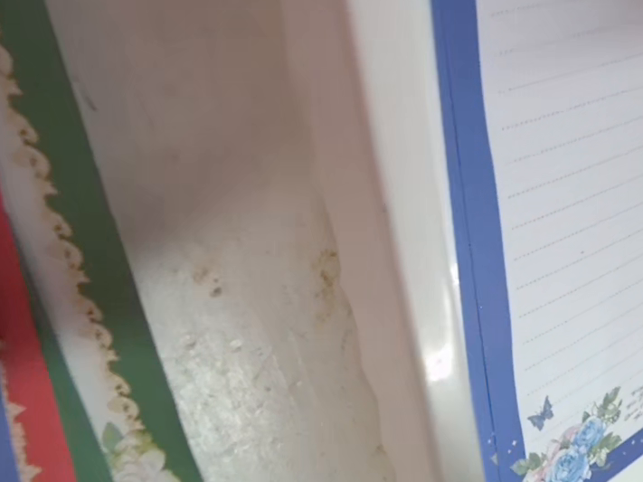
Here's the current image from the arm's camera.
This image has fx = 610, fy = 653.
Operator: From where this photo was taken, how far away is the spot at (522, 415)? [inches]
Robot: 7.7 in.
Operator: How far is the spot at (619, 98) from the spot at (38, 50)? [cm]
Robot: 15.4 cm.
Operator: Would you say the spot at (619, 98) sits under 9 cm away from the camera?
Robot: No.
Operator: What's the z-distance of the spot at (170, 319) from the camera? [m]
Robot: 0.144 m.
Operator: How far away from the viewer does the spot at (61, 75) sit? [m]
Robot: 0.125 m.
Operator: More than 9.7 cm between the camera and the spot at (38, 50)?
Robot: Yes.
